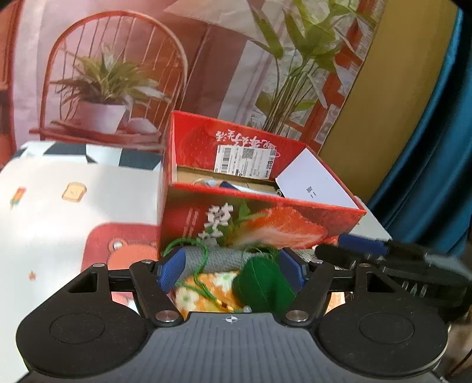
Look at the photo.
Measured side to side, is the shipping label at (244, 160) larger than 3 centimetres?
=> yep
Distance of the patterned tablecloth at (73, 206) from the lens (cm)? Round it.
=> 24 centimetres
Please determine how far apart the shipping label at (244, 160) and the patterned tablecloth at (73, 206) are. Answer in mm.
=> 314 millimetres
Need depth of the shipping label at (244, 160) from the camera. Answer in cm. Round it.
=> 43 centimetres
